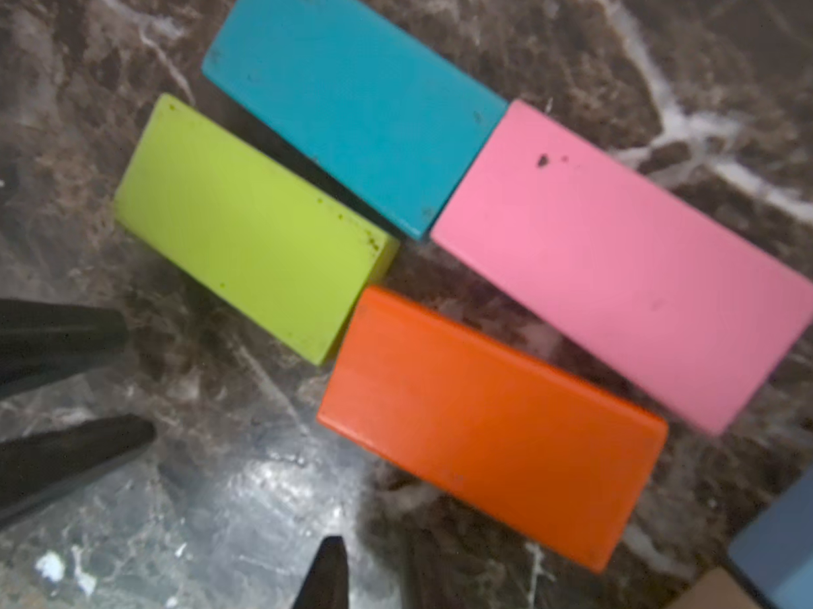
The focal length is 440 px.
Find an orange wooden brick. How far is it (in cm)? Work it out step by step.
Pixel: (526, 442)
Endpoints: (339, 355), (636, 499)
Apparent span = √((636 - 339)² + (499 - 355)²) = 330 px
Actual span ≈ 5.9 cm
Depth = focal length · actual span / apparent span = 440 · 5.9 / 330 = 7.9 cm
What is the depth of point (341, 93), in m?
0.089
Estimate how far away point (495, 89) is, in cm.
9.7
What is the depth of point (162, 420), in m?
0.118
